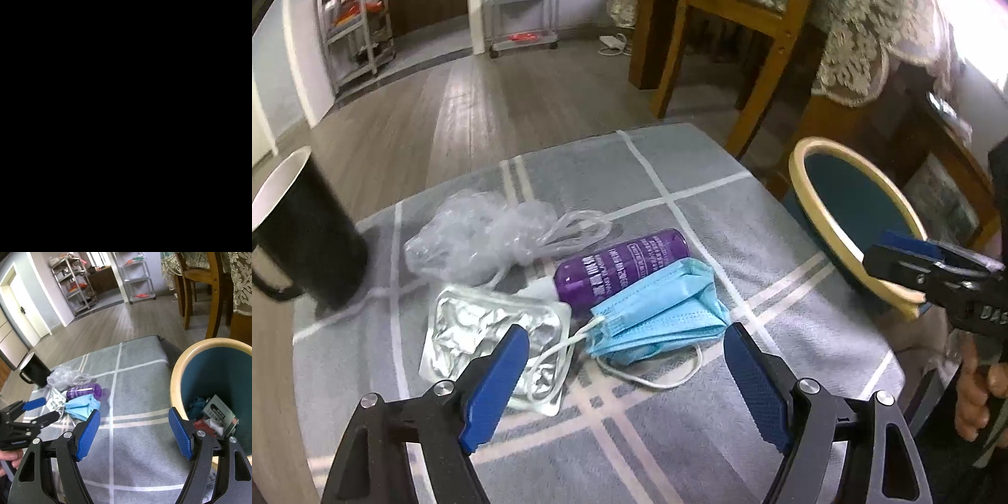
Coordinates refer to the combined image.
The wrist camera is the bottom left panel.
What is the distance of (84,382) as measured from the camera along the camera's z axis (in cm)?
28.7

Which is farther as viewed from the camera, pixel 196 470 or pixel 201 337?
pixel 201 337

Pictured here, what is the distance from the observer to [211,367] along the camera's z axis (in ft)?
0.785

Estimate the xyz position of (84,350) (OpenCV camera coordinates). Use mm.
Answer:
(-336, -219, 903)

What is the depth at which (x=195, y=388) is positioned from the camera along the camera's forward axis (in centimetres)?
29.2

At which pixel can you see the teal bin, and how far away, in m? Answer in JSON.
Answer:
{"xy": [175, 383], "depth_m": 0.171}

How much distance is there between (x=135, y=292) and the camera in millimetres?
1296

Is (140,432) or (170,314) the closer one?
(140,432)

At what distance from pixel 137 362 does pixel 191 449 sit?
0.232 m

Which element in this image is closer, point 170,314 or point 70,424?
point 70,424

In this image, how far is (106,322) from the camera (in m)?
1.125

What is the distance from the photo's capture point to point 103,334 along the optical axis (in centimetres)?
95.8

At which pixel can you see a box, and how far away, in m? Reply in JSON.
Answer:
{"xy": [220, 412], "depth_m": 0.255}

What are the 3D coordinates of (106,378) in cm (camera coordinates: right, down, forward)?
(-4.6, 0.2, 27.7)

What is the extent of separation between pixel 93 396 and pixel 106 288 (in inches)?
138.02

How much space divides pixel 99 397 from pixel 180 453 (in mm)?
188

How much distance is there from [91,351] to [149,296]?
1038mm

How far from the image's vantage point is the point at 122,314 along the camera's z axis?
1138 millimetres

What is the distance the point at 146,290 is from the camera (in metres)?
1.245
